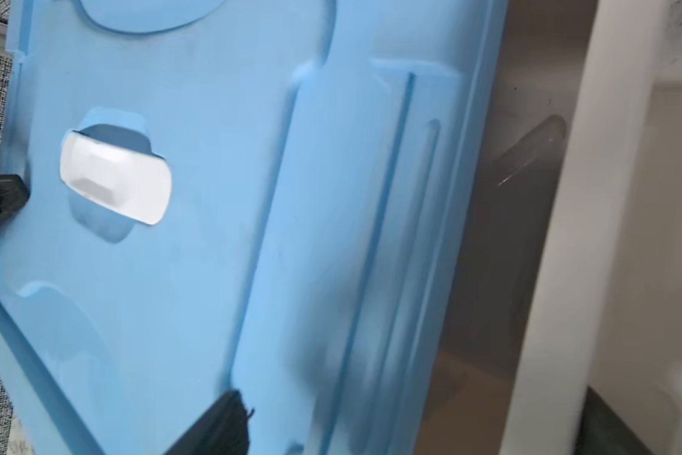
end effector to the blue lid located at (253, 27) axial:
80 millimetres
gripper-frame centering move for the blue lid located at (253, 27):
left 45 millimetres / up 71 millimetres
